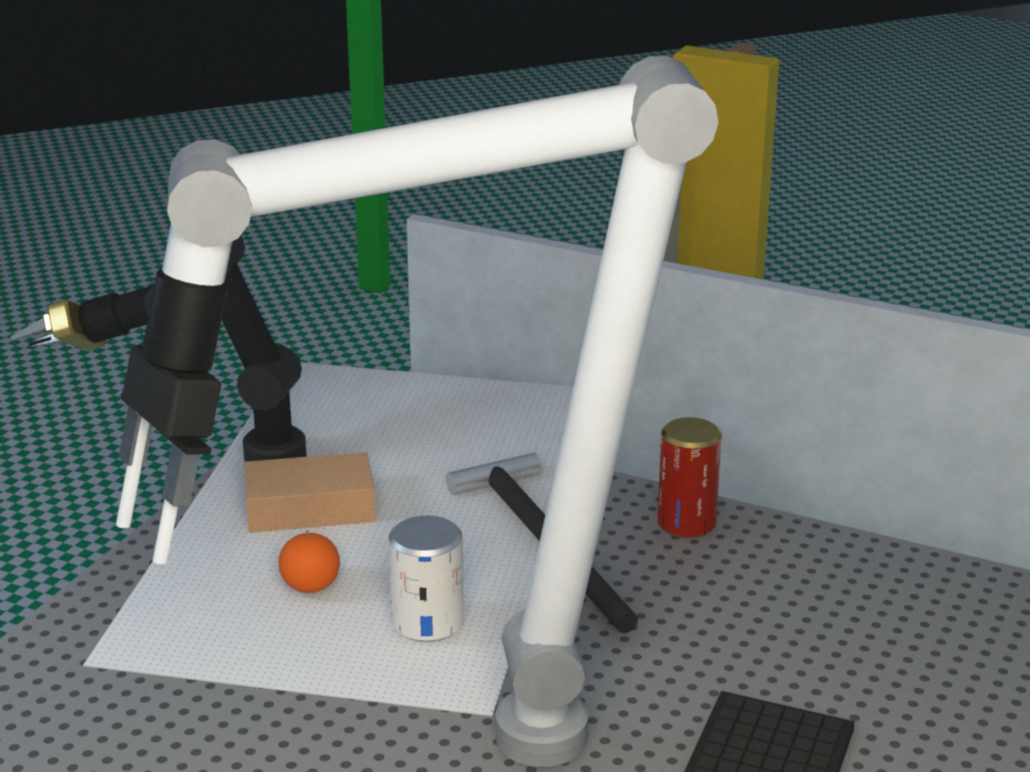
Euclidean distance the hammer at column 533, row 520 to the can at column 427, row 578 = 0.23 metres
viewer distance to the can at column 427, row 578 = 1.78 metres
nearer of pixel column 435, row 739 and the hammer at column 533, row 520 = pixel column 435, row 739
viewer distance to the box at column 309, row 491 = 2.00 metres
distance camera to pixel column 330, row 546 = 1.88 metres
